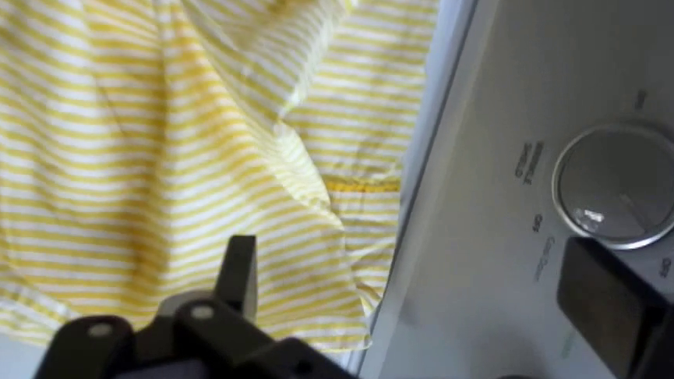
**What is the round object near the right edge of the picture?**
It is a silver control knob with printed labels around it.

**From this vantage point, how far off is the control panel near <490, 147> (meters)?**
0.380 m

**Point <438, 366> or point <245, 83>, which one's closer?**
point <245, 83>

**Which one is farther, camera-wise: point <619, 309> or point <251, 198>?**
point <251, 198>

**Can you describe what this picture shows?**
A yellow and white striped cloth lies on a light surface beside a grey appliance panel with a round knob, with dark gripper parts along the bottom and right.

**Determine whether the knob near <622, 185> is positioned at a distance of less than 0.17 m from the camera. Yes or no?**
no

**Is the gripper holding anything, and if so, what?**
The gripper doesn't appear to be holding anything, as its dark fingers are spread apart with nothing clamped between them.

